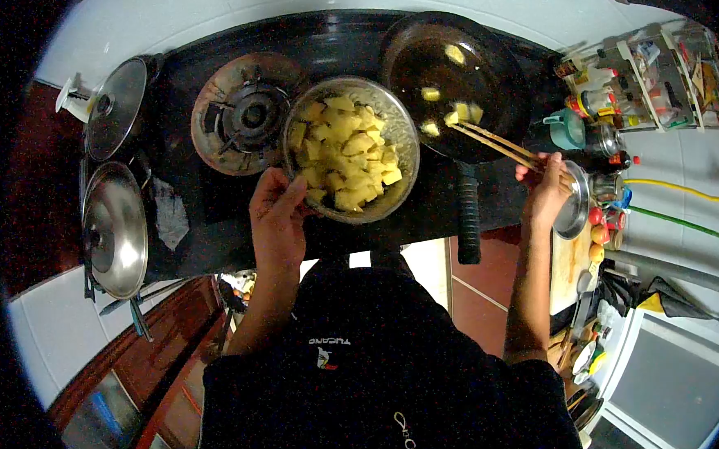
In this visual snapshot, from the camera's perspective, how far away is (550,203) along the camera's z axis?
0.869 ft

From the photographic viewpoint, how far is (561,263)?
0.641 metres

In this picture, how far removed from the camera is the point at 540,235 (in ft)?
0.913

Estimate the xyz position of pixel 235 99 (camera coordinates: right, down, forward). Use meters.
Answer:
(-0.268, -0.262, 0.437)

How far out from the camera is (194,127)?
39.8cm

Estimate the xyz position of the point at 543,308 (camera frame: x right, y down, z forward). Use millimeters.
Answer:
(268, 123, 281)

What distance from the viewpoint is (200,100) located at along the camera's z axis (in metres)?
0.390

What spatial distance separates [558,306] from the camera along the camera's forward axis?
660mm

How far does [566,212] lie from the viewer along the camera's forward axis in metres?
0.646

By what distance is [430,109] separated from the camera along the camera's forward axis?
43.8cm

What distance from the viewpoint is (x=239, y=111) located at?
0.442 meters
